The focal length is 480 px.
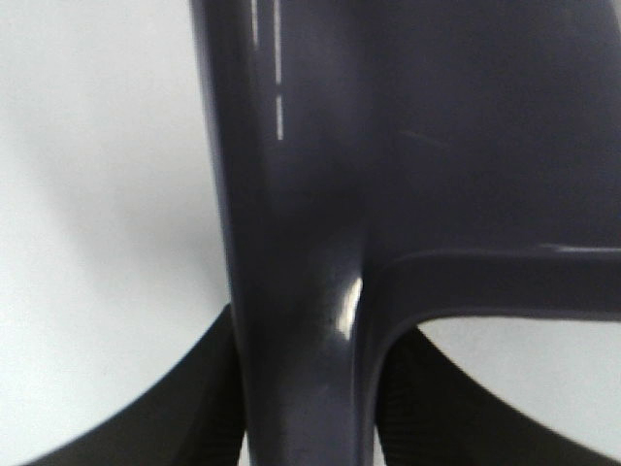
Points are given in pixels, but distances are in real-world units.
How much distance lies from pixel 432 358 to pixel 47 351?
121mm

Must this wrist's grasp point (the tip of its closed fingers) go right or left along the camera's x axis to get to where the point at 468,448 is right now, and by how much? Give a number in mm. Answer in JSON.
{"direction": "right", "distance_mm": 21}

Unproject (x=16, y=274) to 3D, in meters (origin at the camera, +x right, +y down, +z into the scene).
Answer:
(-0.083, 0.018, 0.137)

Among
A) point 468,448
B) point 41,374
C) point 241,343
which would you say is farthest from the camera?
point 41,374

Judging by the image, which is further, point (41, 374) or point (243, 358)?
point (41, 374)

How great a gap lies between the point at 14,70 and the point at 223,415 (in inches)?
3.55

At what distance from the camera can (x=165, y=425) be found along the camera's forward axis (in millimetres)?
69

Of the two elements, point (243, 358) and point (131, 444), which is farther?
point (243, 358)

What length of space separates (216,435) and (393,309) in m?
0.049

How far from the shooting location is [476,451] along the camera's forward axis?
2.43 inches

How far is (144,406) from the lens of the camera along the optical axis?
75mm

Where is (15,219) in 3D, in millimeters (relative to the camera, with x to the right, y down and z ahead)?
(-78, 2, 129)

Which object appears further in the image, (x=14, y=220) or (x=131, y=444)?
(x=14, y=220)

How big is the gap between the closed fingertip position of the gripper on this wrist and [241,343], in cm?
2.2

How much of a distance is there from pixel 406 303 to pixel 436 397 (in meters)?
0.043

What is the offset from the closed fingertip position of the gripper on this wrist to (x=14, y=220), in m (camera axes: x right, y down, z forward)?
(-0.079, -0.029, 0.008)

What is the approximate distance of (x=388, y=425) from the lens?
10.2 cm

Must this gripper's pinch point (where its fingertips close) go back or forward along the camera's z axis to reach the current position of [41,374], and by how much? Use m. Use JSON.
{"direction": "forward", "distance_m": 0.034}

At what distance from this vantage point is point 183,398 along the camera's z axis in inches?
3.02

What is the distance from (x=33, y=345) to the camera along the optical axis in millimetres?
149

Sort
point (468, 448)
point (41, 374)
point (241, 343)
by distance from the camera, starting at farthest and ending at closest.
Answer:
1. point (41, 374)
2. point (241, 343)
3. point (468, 448)

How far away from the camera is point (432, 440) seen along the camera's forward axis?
0.071 meters

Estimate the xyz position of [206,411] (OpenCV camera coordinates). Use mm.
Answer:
(-16, 30, 74)

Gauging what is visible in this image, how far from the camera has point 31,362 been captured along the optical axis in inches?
6.01

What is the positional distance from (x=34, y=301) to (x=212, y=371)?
0.084 m

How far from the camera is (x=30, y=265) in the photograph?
13.5 cm
